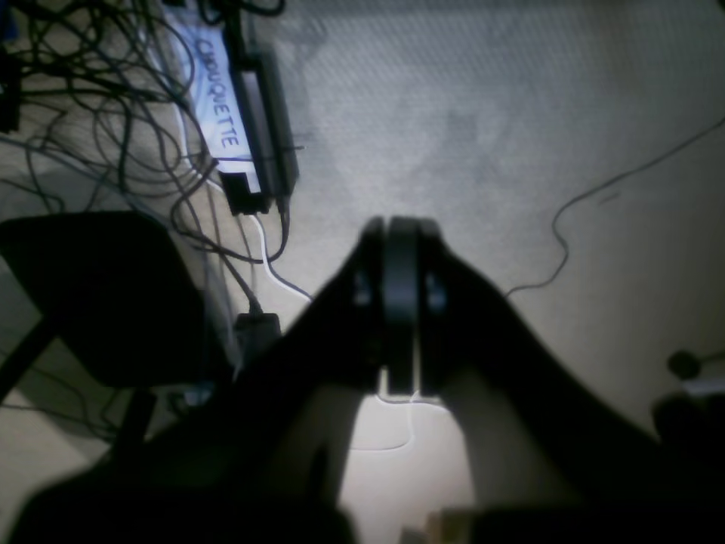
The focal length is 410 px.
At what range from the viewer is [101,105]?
66.2 cm

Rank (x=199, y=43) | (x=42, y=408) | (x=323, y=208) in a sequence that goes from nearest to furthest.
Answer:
(x=199, y=43), (x=323, y=208), (x=42, y=408)

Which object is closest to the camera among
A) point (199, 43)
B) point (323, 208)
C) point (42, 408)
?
point (199, 43)

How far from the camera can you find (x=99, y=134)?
68.5cm

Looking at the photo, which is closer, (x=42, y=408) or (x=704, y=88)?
(x=704, y=88)

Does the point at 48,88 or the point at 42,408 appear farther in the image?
the point at 42,408

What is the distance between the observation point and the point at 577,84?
0.621m

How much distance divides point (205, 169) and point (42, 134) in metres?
0.237

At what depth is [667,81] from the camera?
614mm

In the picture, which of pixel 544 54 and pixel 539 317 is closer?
pixel 544 54

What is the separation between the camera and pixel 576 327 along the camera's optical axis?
0.911 metres

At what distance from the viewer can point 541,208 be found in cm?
74.6

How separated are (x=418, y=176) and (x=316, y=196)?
0.184 metres

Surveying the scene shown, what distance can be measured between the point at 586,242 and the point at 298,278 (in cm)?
58.0

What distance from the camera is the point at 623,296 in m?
0.861

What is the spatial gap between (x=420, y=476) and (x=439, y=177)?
0.845 m

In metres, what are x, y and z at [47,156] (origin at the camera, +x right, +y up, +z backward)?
(-0.494, 0.182, -0.706)

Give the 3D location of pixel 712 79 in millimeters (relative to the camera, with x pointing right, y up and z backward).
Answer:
(569, 313, -611)

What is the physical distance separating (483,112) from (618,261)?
1.450ft

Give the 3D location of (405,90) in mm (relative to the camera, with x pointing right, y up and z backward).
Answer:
(68, 280, -635)

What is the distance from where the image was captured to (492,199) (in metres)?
0.738

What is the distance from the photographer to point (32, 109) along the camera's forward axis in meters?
0.666

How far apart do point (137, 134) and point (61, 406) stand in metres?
0.685
